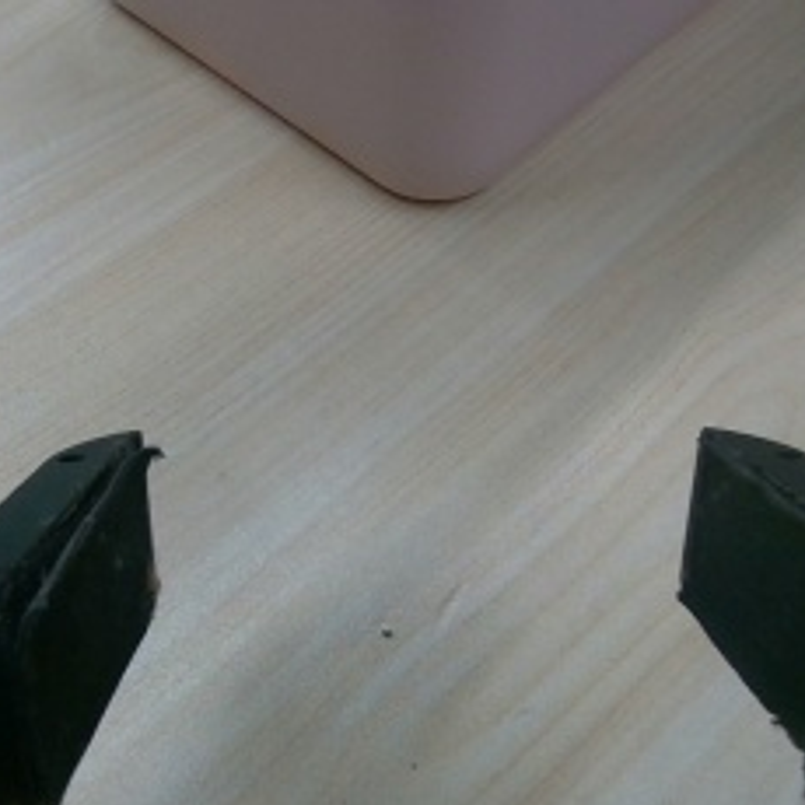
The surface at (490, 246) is 0.0 inches above the table.
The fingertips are 1.2 inches off the table.
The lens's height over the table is 5.2 inches.
